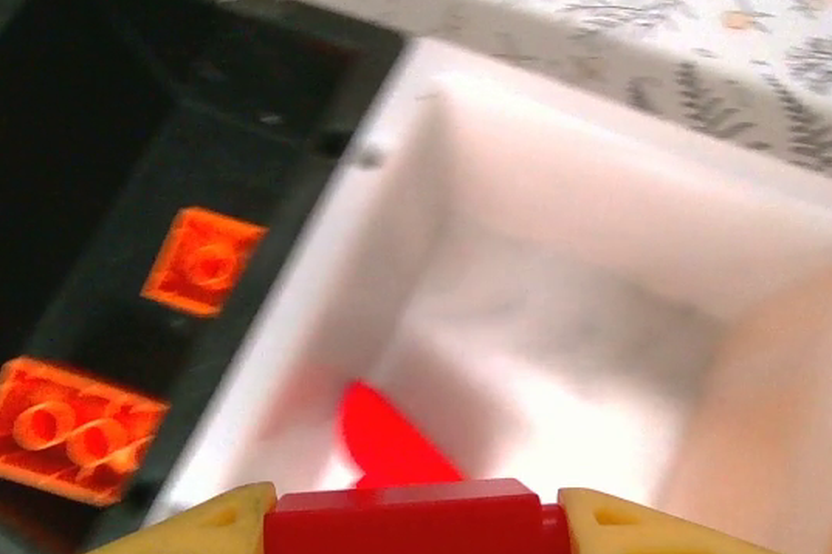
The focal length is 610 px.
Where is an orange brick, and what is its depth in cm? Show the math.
Location: (208, 249)
Endpoints: (181, 308), (224, 217)
Span in the image = sqrt((224 - 181)^2 + (308 - 217)^2) = 101 px
Real span ≈ 3.3 cm
Distance = focal length * real span / span in the image = 610 * 3.3 / 101 = 19.9 cm
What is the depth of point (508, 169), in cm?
16.4
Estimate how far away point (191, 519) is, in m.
0.081
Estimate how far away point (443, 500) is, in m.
0.079
